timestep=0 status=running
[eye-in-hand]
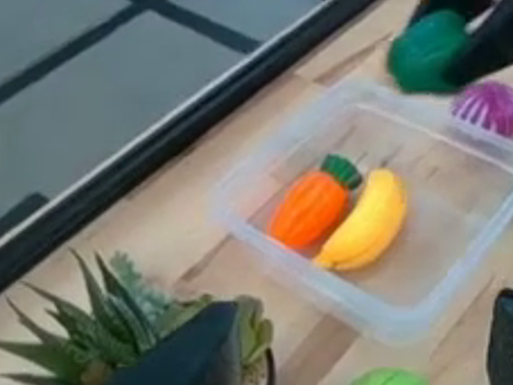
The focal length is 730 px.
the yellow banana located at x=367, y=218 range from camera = 0.50 meters
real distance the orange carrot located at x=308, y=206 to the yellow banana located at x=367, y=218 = 0.04 meters
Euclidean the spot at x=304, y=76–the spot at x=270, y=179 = 0.13 meters
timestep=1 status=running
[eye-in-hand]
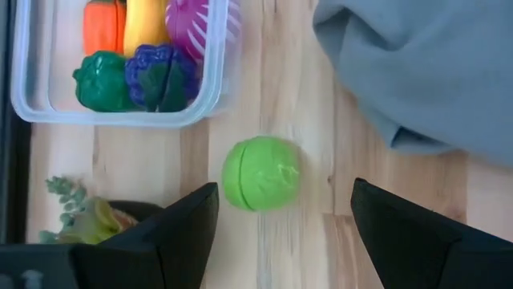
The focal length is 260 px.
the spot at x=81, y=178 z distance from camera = 0.26 meters
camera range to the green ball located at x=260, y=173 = 0.16 meters
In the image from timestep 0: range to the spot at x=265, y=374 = 0.40 meters
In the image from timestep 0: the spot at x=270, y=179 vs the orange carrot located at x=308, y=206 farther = the spot at x=270, y=179
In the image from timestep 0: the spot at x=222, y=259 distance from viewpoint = 0.54 meters
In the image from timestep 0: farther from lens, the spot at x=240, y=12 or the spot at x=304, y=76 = the spot at x=240, y=12
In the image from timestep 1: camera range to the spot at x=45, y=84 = 0.20 meters
